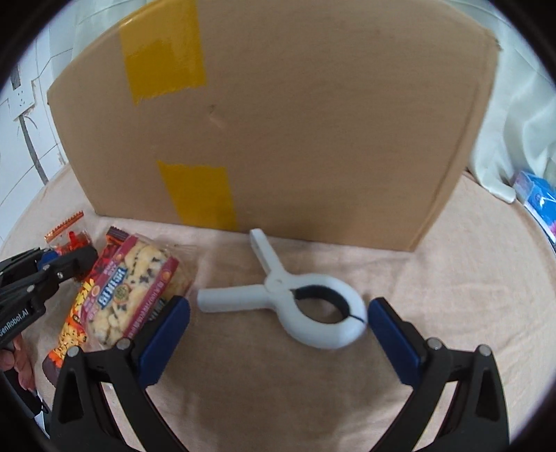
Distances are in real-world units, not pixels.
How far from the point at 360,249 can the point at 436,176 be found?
0.244 feet

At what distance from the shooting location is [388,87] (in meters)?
0.062

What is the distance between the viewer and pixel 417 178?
92mm

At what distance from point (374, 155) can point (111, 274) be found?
0.503 ft

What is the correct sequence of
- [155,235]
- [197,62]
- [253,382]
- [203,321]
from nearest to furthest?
[197,62] → [253,382] → [203,321] → [155,235]

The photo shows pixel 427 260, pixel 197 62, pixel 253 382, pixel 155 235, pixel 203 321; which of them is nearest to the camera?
pixel 197 62

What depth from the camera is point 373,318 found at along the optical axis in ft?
0.327

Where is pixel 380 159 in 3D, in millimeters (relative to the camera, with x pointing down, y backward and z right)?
(-37, -90, 49)

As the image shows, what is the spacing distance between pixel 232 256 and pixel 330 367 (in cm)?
9.4

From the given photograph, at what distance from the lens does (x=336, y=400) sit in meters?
0.081

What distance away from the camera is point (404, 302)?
0.374 ft

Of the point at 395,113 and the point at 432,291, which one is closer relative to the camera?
the point at 395,113

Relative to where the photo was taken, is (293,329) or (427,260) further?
(427,260)

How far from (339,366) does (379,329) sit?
0.096 ft

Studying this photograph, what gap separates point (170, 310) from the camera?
8.9cm

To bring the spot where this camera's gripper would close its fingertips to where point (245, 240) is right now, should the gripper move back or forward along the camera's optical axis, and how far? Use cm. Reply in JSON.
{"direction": "forward", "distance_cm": 2.2}

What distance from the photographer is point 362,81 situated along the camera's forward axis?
64mm

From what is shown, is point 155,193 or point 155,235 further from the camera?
point 155,235

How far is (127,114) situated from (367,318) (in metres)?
0.184

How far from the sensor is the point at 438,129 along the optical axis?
6.8 cm

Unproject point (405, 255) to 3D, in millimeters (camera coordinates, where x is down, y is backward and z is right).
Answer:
(15, -137, 93)

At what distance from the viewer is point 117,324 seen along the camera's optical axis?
7.4cm

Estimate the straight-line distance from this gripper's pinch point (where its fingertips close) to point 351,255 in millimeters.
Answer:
55

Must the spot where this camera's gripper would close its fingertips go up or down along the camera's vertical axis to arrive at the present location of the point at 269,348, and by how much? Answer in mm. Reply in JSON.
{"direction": "down", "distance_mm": 24}

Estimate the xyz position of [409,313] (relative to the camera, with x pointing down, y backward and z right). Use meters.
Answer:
(0.049, -0.109, 0.081)

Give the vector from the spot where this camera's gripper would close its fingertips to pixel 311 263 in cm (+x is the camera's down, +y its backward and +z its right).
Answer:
(-1.8, -0.9, 2.0)

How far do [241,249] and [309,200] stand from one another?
0.059 meters
